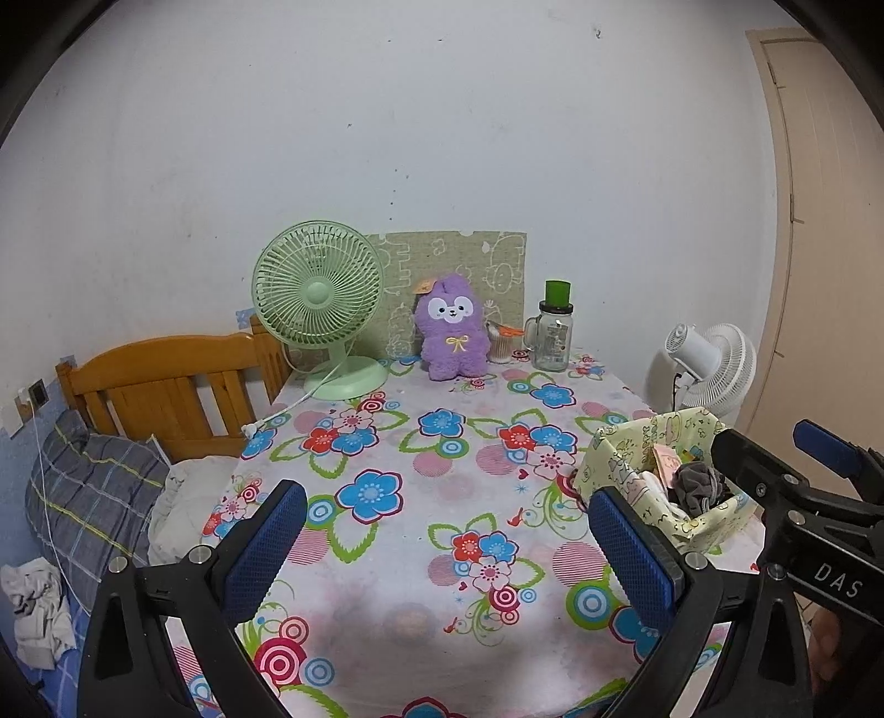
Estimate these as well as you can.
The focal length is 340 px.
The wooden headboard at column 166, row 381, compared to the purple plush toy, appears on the left side in the image.
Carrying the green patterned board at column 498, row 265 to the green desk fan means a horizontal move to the left in the frame.
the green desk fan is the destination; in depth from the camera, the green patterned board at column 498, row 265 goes closer
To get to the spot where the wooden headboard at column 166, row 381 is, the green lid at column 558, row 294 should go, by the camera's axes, 95.5 cm to the left, 17.0 cm down and 4.2 cm forward.
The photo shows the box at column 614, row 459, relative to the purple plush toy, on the right.
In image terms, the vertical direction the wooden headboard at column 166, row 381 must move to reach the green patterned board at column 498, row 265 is up.
